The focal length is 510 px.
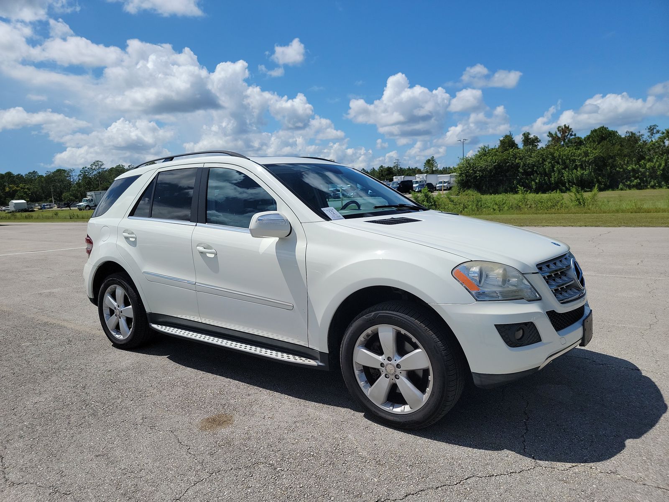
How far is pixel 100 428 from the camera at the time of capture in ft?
11.4

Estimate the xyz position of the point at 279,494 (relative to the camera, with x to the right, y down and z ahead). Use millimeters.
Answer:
(-288, 1265, 2645)

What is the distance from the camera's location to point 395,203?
452 centimetres

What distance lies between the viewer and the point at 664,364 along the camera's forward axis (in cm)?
425

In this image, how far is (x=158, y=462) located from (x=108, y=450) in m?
0.41

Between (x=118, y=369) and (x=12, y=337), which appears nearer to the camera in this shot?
(x=118, y=369)

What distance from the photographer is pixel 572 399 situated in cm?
366

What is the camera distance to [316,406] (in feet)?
12.2

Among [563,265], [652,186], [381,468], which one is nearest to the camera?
[381,468]

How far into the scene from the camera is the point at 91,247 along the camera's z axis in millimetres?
5371

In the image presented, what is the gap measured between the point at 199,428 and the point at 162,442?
0.85ft

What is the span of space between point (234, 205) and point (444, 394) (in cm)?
220

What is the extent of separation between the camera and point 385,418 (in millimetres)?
3311

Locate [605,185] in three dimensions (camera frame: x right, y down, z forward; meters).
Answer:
(28.76, -6.95, 54.09)

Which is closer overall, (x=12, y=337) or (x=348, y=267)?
(x=348, y=267)

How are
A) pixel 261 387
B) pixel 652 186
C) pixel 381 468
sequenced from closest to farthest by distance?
pixel 381 468, pixel 261 387, pixel 652 186

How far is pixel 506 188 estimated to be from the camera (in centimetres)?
5569

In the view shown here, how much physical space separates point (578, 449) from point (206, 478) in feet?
7.06

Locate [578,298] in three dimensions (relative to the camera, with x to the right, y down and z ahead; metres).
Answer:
(1.60, 0.32, 3.35)

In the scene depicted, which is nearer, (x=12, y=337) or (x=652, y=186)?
(x=12, y=337)

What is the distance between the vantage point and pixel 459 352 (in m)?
3.08

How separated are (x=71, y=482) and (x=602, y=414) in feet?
10.9

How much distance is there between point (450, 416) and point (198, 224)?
251 centimetres
